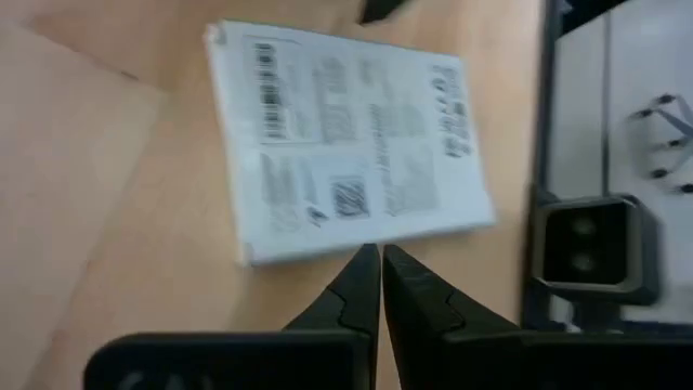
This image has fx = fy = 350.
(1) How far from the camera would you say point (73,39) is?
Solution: Roughly 4.3in from the viewpoint.
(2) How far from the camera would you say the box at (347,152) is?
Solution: Roughly 5.3in from the viewpoint.
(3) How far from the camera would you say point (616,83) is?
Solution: Roughly 91.8in from the viewpoint.
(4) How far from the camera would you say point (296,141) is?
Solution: Roughly 4.9in from the viewpoint.
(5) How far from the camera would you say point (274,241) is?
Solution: Roughly 4.6in from the viewpoint.
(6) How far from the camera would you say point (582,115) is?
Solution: Roughly 80.1in from the viewpoint.
